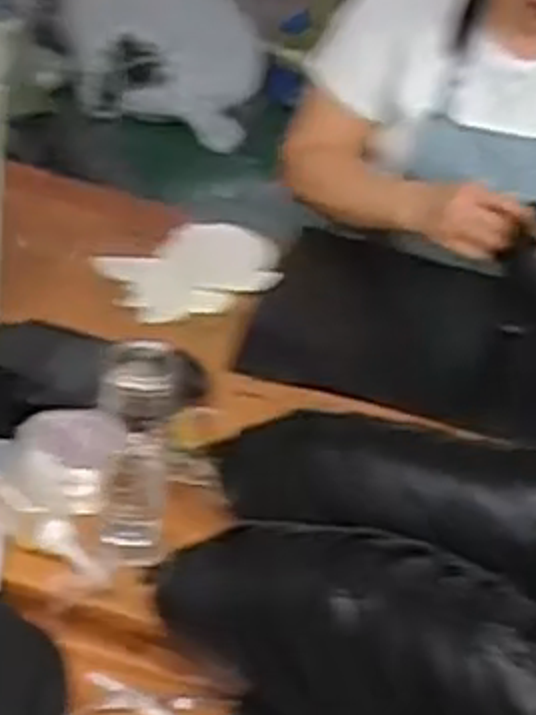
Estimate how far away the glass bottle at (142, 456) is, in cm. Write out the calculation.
Edges: (145, 341), (118, 567)
Real span ≈ 19.0 cm
Span in pixels = √((145 - 118)² + (567 - 341)²) = 228 px
Focal length ≈ 1160 px
Depth = focal length × real span / span in pixels = 1160 × 19.0 / 228 = 96.7 cm
